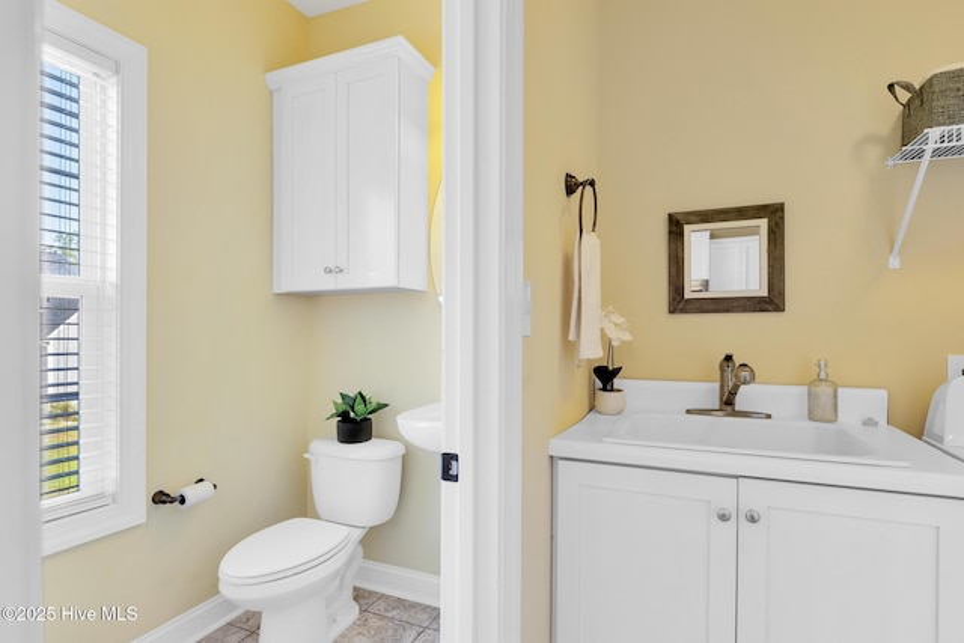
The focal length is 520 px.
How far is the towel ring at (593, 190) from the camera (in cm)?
170.3
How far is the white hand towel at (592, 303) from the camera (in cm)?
151.5
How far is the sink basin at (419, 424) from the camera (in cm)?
180.5
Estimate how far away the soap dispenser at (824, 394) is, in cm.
163.3
